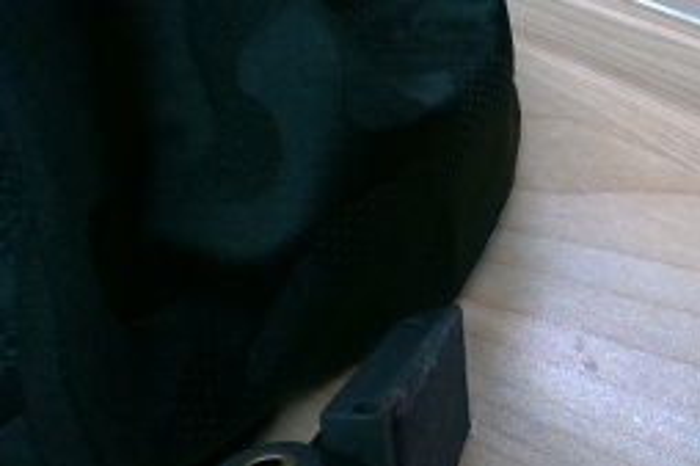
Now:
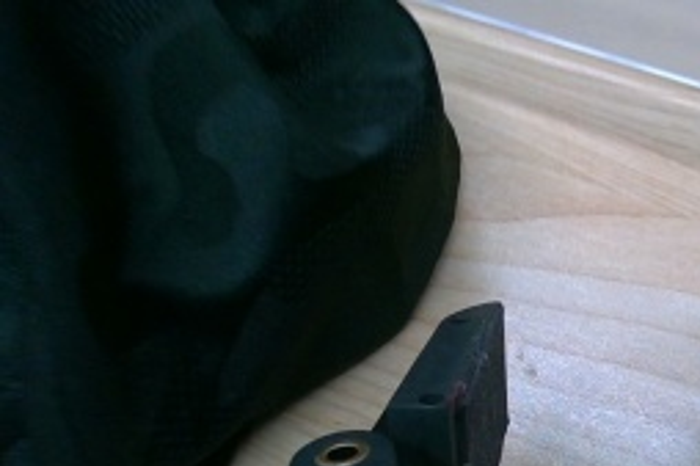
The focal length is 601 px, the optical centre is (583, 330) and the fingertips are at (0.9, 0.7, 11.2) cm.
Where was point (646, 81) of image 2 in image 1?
out of view
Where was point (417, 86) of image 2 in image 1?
[488, 30]
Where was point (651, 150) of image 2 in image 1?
out of view
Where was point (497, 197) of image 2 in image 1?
[559, 165]
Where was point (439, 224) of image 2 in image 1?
[497, 193]
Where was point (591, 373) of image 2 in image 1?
[657, 372]
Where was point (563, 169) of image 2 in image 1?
[633, 139]
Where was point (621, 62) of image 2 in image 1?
out of view
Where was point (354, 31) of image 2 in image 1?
out of view
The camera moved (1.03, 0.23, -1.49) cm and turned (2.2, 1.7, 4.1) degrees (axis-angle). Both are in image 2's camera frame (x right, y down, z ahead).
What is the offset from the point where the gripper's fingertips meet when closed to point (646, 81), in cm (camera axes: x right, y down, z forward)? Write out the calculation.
In image 1: out of view, so can't triangulate
Estimated depth: about 18.4 cm
Right of the camera = (x - centre x) * depth / focal length = (646 - 583) * 18.4 / 601 = 1.9 cm
Down from the camera = (y - centre y) * depth / focal length = (81 - 330) * 18.4 / 601 = -7.6 cm
From the fingertips = (right, down, depth) - fingertips = (1.9, -7.6, 18.4) - (0.9, 0.7, 11.2) = (1.0, -8.3, 7.2) cm
If I closed now, would that point be between the fingertips? no
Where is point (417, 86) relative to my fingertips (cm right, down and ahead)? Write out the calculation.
In image 1: (488, 30)
Lens distortion: small
Without the rotation = (488, 30) rotated by (-2.2, -1.7, -4.1) degrees = (451, 65)
Disparity in x = 451 - 417 = 34 px
Pixels from centre = 451 - 583 = -132 px
Depth = (focal length * move right - pixels from centre * move ahead) / disparity = (601 * 1.03 - (-132) * (-1.49)) / 34 = (619.03 - 196.68) / 34 = 422.35 / 34 = 12.4 cm
Right of the camera = (x - centre x) * depth / focal length = (417 - 583) * 12.4 / 601 = -3.4 cm
Down from the camera = (y - centre y) * depth / focal length = (86 - 330) * 12.4 / 601 = -5.0 cm
From the fingertips = (right, down, depth) - fingertips = (-3.4, -5.0, 12.4) - (0.9, 0.7, 11.2) = (-4.3, -5.7, 1.2) cm
If I closed now, would that point be between the fingertips? no
